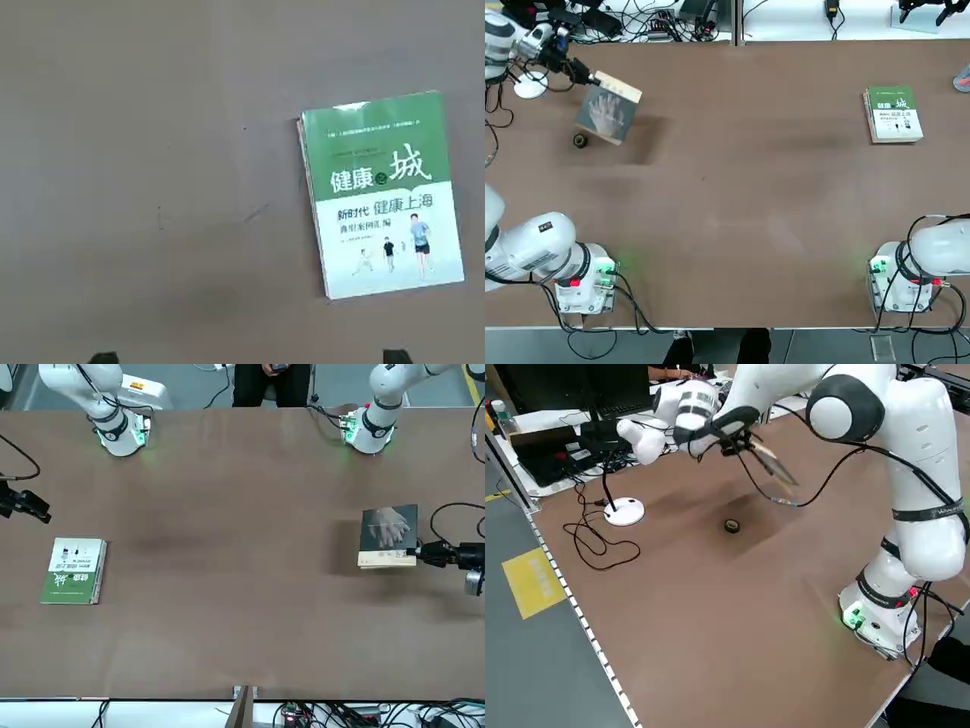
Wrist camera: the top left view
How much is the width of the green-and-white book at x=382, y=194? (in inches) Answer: 7.1 in
